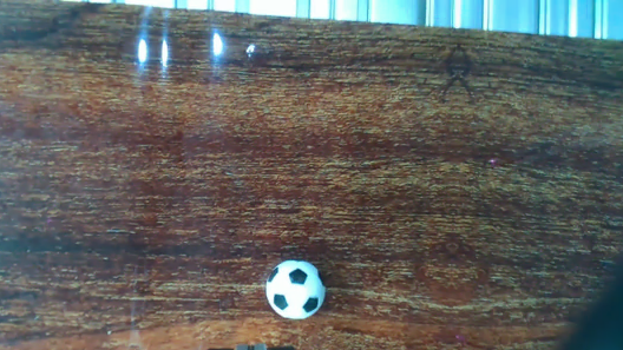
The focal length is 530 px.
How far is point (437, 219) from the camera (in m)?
0.347
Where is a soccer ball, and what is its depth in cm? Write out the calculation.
Pixel: (295, 289)
Opposite edges: (266, 289), (325, 289)
Size in the image = 325 - 266 = 59 px
Actual size: about 3.5 cm
Distance = focal length * actual size / size in the image = 530 * 3.5 / 59 = 31.4 cm
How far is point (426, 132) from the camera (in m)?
0.350
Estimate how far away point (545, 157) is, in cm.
35.4
